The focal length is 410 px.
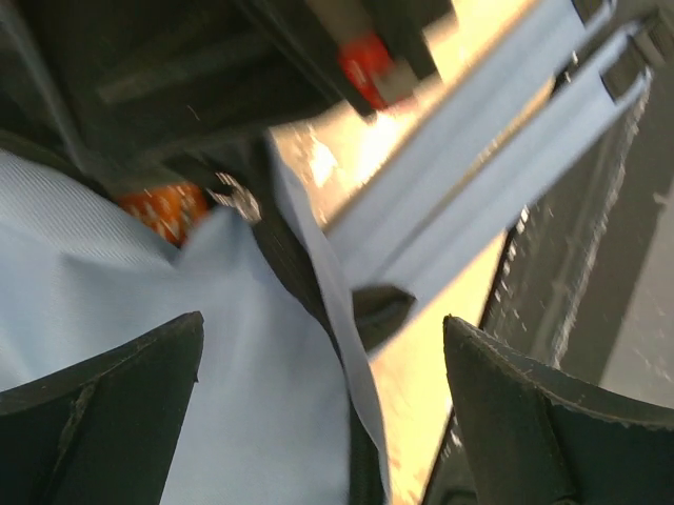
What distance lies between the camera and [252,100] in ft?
0.305

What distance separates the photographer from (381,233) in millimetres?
271

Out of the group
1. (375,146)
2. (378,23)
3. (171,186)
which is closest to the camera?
(378,23)

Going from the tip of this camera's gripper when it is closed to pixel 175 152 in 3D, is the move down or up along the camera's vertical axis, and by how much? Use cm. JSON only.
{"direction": "up", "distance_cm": 5.2}

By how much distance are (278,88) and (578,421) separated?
0.276 ft

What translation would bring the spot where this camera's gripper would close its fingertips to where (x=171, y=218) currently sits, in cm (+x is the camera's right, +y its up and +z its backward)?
(-8.1, 4.4, -6.3)

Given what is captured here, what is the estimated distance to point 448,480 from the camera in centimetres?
30.6

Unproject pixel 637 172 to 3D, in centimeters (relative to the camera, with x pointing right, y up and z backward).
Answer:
(21.7, 6.2, -29.9)

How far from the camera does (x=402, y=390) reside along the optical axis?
0.292 meters

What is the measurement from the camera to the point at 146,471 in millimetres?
105

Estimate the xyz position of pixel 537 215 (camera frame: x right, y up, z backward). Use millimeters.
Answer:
(138, 29, -291)

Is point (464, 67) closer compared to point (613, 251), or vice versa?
point (464, 67)

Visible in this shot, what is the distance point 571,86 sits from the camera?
0.925 feet

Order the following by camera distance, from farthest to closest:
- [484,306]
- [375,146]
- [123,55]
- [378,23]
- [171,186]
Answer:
[484,306] > [375,146] > [171,186] > [123,55] > [378,23]

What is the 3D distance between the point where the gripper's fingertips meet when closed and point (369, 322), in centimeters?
12.3

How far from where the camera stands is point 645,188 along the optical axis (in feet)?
0.991

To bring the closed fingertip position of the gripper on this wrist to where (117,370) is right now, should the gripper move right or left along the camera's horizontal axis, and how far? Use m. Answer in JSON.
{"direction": "left", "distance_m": 0.043}

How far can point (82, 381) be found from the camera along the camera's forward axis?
0.276 ft

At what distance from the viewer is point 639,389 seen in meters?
0.326

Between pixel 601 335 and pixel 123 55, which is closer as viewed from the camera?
pixel 123 55

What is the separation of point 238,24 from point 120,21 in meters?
0.023

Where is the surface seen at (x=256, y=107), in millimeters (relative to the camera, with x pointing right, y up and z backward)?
(-20, 34, -93)

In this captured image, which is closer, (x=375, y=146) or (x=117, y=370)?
(x=117, y=370)

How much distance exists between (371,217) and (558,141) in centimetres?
14.4

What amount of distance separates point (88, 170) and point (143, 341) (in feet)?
0.160

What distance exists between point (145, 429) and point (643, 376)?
1.213 ft

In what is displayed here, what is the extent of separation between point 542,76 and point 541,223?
10.1 centimetres
